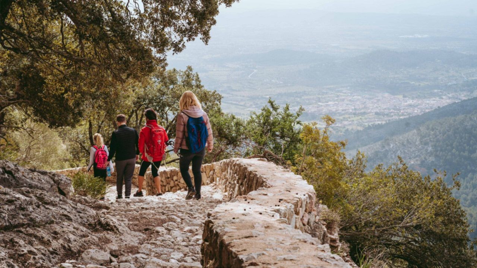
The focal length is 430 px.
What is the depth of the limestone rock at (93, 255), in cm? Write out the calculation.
Opposite edges: (80, 255), (110, 257)
Physical size ≈ 34.1 cm
Apparent size = √((110 − 80)² + (257 − 255)²) = 30 px
Depth = focal length × physical size ÷ apparent size = 430 × 34.1 ÷ 30 = 488.8 cm
